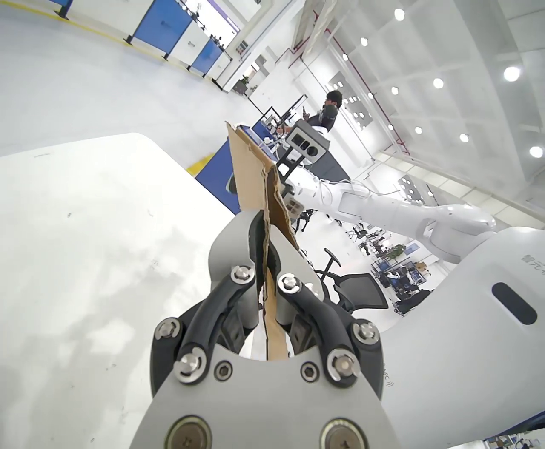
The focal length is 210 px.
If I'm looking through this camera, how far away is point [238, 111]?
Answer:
Point [238, 111] sits about 567.6 cm away.
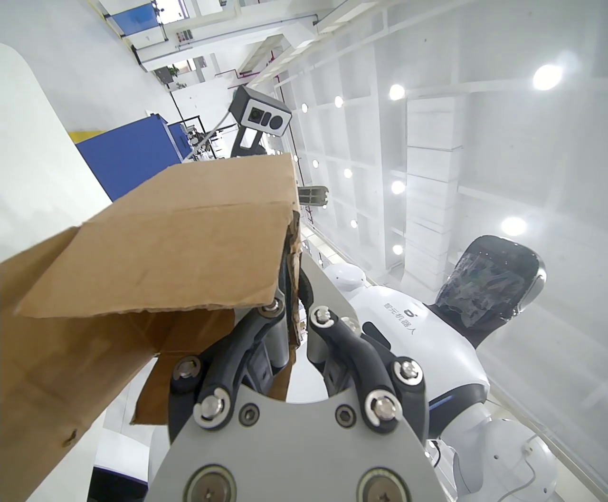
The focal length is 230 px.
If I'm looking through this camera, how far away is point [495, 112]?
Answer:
Point [495, 112] sits about 315.0 cm away.
